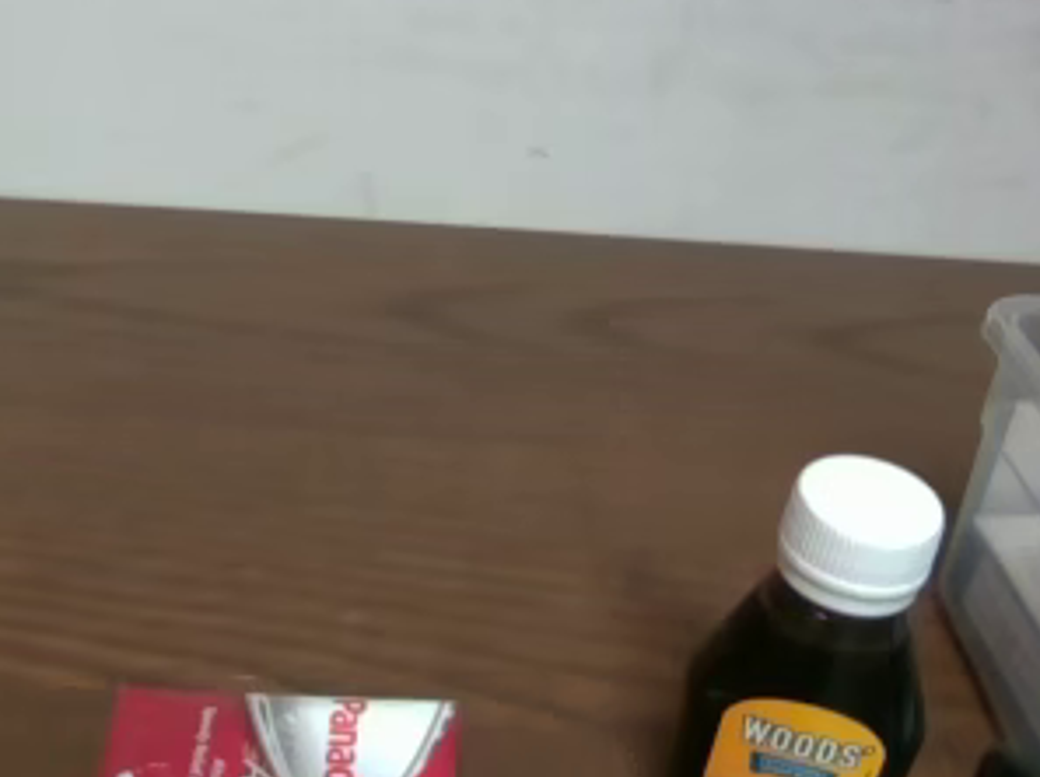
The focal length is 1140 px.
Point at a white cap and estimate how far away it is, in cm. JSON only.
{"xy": [863, 519], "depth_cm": 22.9}
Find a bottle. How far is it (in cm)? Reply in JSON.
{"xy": [800, 719], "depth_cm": 24.8}
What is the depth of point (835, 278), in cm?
58.4
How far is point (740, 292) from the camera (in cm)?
56.5
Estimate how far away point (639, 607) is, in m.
0.369
